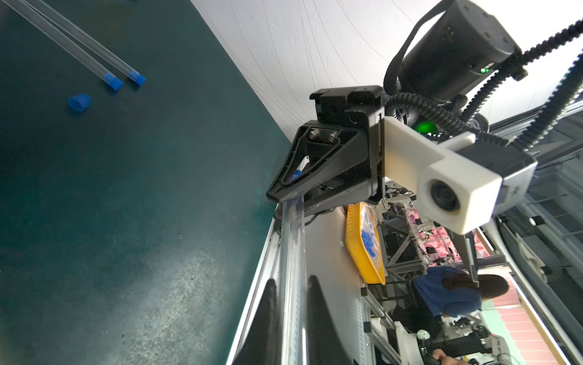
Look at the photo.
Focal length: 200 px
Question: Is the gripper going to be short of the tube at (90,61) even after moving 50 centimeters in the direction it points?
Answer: no

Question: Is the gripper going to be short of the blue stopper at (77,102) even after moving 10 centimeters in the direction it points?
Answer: yes

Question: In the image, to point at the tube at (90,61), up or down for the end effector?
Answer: up

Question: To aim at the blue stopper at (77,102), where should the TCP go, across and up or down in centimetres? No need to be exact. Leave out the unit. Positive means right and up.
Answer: -27, 5

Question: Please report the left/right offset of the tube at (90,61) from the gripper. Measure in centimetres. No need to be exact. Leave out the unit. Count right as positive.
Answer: -29

